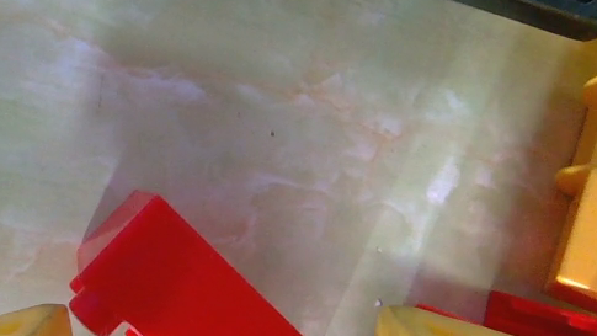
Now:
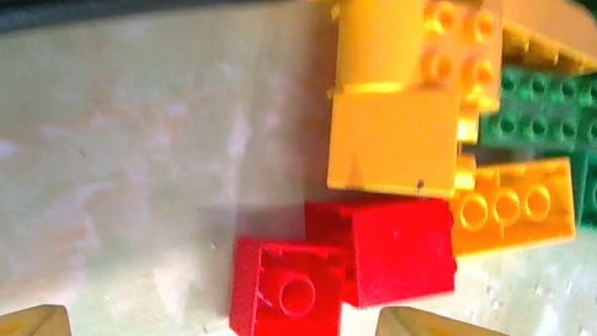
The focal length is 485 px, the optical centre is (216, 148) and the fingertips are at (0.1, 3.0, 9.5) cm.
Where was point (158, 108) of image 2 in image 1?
[369, 114]
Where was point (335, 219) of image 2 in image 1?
[554, 325]
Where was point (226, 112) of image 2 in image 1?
[437, 148]
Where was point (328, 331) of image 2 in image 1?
out of view
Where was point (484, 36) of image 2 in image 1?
out of view
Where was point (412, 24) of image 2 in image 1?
out of view
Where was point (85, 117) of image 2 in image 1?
[289, 91]
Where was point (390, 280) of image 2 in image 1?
out of view
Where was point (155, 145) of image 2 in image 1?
[353, 156]
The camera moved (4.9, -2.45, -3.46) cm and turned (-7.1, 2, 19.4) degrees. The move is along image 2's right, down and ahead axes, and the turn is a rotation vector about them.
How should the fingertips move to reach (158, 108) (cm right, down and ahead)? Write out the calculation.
Same point in image 1: (369, 114)
Lens distortion: small
Without the rotation = (369, 114) rotated by (7.1, -2, -19.4) degrees = (324, 7)
Parallax in x = 324 - 158 = 166 px
Pixels from centre = 324 - 216 = 108 px
Depth = (focal length × move right - pixels from centre × move ahead) / parallax = (485 × 4.9 - 108 × (-3.46)) / 166 = (2376.5 - (-373.68)) / 166 = 2750.18 / 166 = 16.6 cm
Right of the camera = (x - centre x) × depth / focal length = (158 - 216) × 16.6 / 485 = -2.0 cm
Down from the camera = (y - centre y) × depth / focal length = (108 - 148) × 16.6 / 485 = -1.4 cm
From the fingertips = (right, down, depth) - fingertips = (-2.0, -1.4, 16.6) - (0.1, 3.0, 9.5) = (-2.1, -4.4, 7.1) cm
Between the fingers? no
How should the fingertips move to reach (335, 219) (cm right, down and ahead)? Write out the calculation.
Same point in image 1: (554, 325)
Lens distortion: small
Without the rotation = (554, 325) rotated by (7.1, -2, -19.4) degrees = (550, 145)
Parallax in x = 550 - 335 = 215 px
Pixels from centre = 550 - 216 = 334 px
Depth = (focal length × move right - pixels from centre × move ahead) / parallax = (485 × 4.9 - 334 × (-3.46)) / 215 = (2376.5 - (-1155.64)) / 215 = 3532.14 / 215 = 16.4 cm
Right of the camera = (x - centre x) × depth / focal length = (335 - 216) × 16.4 / 485 = 4.0 cm
Down from the camera = (y - centre y) × depth / focal length = (219 - 148) × 16.4 / 485 = 2.4 cm
From the fingertips = (right, down, depth) - fingertips = (4.0, 2.4, 16.4) - (0.1, 3.0, 9.5) = (3.9, -0.6, 6.9) cm
Between the fingers? no
